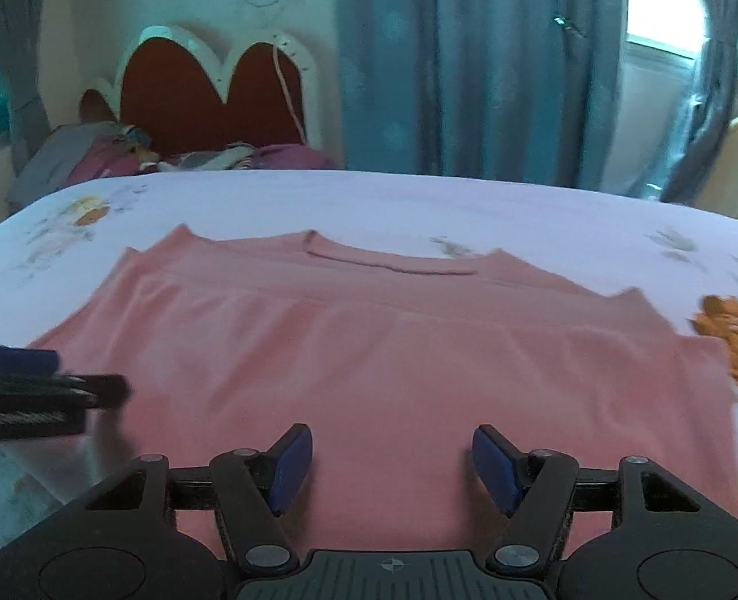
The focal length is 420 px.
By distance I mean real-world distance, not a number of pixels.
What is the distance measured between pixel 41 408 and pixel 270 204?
0.35 meters

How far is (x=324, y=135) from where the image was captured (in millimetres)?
1411

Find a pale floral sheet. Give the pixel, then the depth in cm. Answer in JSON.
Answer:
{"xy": [591, 222], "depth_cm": 37.8}

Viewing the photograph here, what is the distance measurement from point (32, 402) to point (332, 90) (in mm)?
1401

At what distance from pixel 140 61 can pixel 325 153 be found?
0.97 meters

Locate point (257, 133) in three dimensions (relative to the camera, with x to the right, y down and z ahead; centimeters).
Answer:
(-41.5, -61.6, 144.1)

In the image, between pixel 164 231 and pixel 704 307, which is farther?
pixel 164 231

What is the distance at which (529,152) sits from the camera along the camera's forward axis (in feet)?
3.77

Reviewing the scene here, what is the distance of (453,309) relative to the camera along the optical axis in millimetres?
281

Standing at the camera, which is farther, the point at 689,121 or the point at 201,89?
the point at 201,89

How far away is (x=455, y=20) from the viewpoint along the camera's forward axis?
0.99 metres

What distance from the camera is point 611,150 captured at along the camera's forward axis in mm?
1054

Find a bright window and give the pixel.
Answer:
[660,0]

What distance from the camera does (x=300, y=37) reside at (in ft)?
4.08

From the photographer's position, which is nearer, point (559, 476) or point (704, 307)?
point (559, 476)

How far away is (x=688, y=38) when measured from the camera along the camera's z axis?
79.3 cm

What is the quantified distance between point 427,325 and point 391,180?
28.1 cm

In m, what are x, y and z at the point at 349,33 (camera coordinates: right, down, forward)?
(-0.071, -0.815, 1.111)

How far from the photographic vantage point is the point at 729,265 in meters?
0.31
